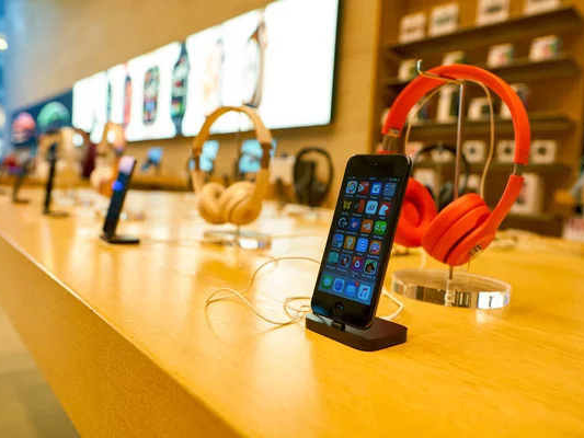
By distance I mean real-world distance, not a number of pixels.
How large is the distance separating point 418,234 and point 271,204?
1.83 meters

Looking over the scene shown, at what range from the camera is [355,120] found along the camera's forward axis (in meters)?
3.01

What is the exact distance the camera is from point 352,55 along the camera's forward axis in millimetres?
3050

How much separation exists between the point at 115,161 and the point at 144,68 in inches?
168

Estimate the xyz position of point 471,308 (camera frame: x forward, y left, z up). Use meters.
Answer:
(0.50, -0.20, -0.10)

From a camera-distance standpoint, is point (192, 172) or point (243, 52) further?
point (243, 52)

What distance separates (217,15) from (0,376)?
3.58m

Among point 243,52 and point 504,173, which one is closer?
point 504,173

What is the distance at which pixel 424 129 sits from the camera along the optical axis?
2.66 meters

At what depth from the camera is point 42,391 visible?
61.0 inches

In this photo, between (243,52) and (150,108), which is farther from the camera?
(150,108)

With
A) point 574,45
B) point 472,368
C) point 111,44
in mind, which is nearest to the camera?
point 472,368

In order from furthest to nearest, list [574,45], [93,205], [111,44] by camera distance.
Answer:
[111,44], [574,45], [93,205]

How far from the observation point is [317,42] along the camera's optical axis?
3155mm

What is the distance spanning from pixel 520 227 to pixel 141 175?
3.16 m

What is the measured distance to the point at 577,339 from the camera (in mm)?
400

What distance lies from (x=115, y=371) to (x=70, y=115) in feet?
26.3

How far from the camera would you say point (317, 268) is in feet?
2.20

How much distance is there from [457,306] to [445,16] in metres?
2.47

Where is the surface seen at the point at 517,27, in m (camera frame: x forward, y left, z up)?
(2.30, -1.17, 0.99)

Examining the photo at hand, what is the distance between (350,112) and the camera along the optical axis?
3047 mm

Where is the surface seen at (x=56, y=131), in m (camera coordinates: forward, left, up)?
(2.04, 1.05, 0.39)

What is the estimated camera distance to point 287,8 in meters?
3.32
